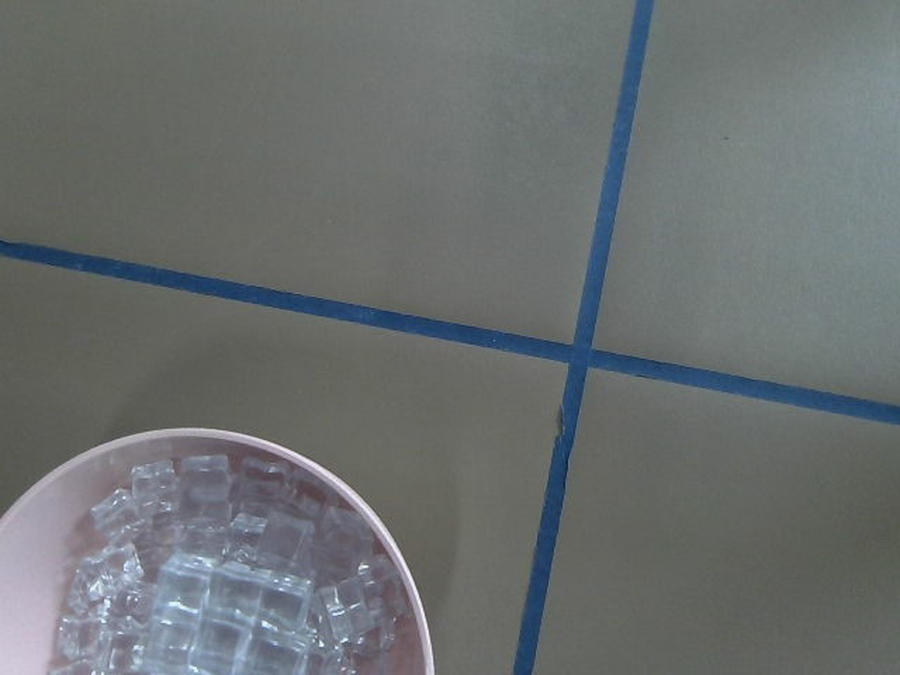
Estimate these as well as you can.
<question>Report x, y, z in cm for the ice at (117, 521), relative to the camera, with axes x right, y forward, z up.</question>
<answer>(-15.9, 30.9, -8.9)</answer>
